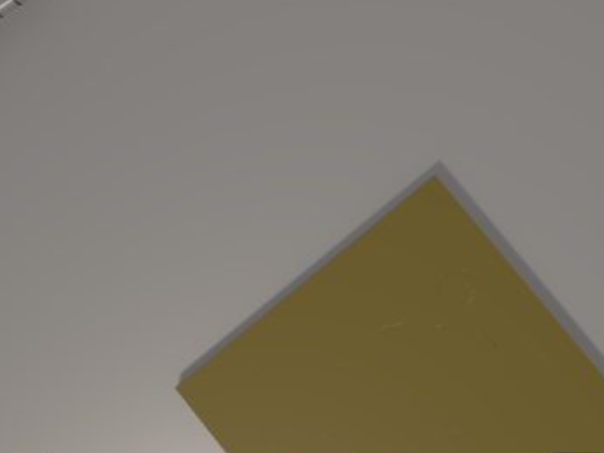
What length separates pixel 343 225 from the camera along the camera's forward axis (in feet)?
0.681

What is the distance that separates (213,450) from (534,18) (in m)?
0.167

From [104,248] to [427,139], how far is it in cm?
11.0

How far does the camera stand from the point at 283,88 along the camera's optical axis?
0.209 meters

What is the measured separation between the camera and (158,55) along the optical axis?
215 millimetres

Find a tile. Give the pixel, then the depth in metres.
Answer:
[413, 399], 0.203 metres

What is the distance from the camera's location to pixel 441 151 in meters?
0.201

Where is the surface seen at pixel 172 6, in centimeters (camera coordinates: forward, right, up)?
(21.4, -4.1, 7.0)

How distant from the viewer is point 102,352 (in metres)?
0.224

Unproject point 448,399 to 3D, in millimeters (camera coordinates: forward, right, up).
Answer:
(201, 44, -52)

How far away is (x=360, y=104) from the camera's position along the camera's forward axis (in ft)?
0.671

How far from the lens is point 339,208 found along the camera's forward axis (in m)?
0.207

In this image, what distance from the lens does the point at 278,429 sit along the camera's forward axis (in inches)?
8.33
